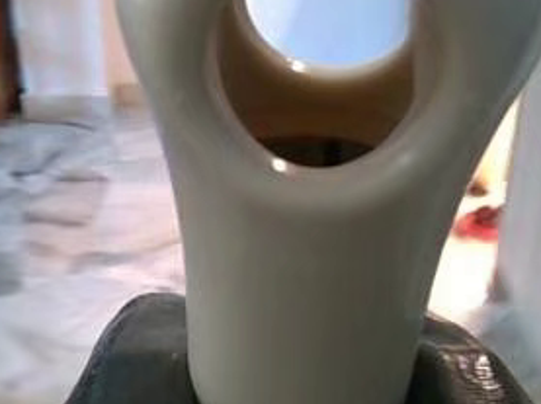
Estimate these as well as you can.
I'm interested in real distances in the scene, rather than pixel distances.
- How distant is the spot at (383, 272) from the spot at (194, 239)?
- 16 millimeters
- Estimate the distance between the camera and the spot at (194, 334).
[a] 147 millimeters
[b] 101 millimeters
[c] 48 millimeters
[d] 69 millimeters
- d
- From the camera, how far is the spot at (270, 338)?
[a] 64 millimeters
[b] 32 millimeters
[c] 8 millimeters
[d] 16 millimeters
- a
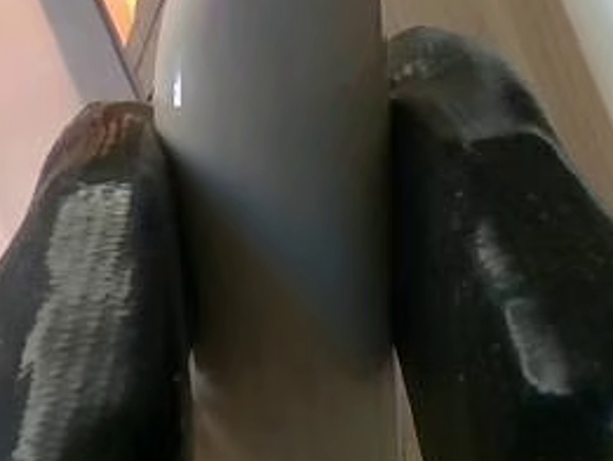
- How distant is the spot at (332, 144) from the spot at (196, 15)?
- 16 millimeters
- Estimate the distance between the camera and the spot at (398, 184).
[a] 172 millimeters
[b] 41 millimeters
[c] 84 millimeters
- c
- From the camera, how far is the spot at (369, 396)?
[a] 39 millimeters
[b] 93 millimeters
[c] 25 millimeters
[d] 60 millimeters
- b
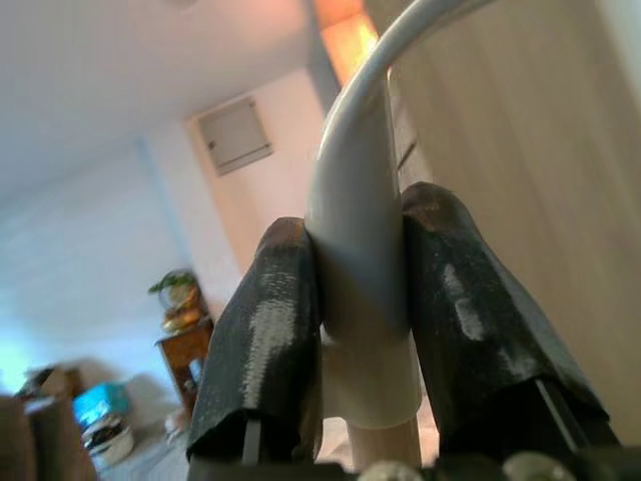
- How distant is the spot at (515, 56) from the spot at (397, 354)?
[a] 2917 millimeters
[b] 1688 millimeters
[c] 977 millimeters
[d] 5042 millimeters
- c
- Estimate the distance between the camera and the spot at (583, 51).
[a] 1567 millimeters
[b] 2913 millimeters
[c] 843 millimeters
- c
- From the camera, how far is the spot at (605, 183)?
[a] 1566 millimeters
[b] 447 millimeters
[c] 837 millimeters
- c
